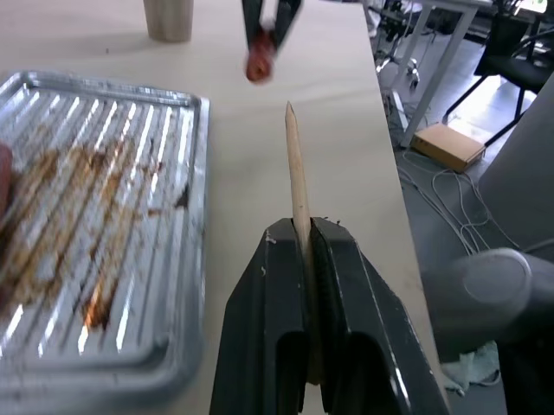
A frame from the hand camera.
The range from the camera to the spot at pixel column 396, row 219 is 0.215 meters.
Measured from the camera, the wooden skewer at column 297, row 173 is 0.122 meters away.
Between the spot at pixel column 127, row 397 and the spot at pixel column 131, row 93, the one that lies farther from the camera is the spot at pixel column 131, row 93.
